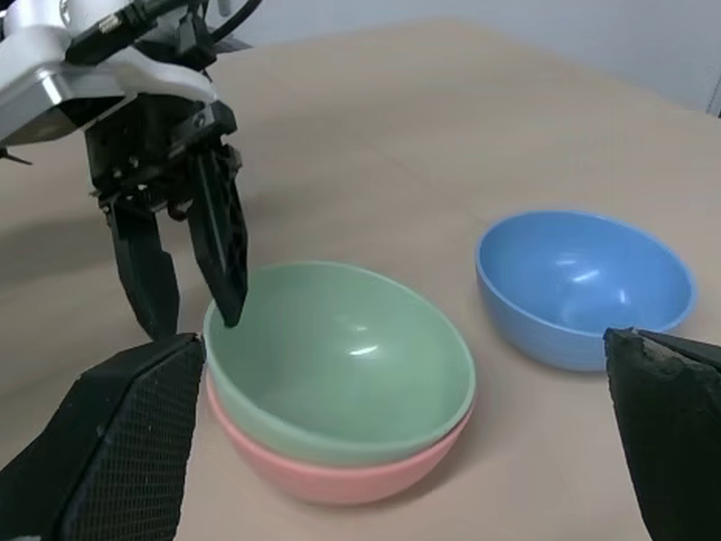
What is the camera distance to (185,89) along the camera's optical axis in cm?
27.3

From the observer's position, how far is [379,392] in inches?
13.14

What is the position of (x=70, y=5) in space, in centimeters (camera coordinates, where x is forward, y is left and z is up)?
(28.3, 13.6, 12.4)

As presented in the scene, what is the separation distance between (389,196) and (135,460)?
46.4cm

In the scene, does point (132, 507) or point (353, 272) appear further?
point (353, 272)

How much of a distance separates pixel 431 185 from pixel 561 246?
5.97 inches

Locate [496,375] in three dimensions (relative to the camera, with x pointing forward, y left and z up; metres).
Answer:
(0.366, -0.081, -0.063)

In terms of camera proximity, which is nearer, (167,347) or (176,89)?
(167,347)

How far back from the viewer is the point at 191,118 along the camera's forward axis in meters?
0.28

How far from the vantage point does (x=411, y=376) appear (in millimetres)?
332

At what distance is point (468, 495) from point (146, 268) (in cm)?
19.5

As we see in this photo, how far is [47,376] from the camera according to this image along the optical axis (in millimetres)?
354

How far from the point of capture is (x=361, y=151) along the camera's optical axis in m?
0.59

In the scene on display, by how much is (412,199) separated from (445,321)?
20.9 cm

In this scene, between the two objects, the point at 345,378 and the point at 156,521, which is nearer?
the point at 156,521

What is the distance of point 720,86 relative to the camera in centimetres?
85.9

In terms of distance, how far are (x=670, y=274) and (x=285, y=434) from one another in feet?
0.89

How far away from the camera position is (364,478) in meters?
0.25

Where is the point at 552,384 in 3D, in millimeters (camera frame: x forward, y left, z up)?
(360, -113, -68)

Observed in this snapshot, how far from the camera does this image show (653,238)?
0.40 metres

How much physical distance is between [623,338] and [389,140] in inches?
20.87
